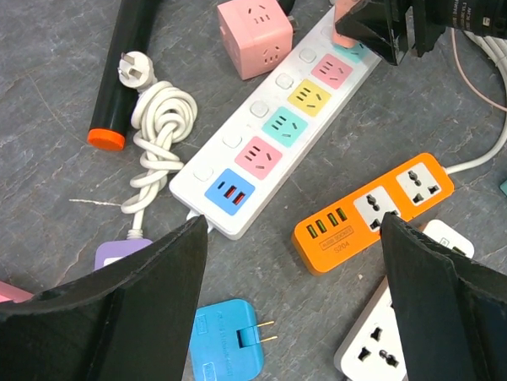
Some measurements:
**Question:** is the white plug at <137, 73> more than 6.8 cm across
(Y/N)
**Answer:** N

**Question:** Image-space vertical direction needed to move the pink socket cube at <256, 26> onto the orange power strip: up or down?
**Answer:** down

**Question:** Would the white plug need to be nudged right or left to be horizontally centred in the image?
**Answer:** right

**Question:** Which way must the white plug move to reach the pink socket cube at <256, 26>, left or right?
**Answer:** right

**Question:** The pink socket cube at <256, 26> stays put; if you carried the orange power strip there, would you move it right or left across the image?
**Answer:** left

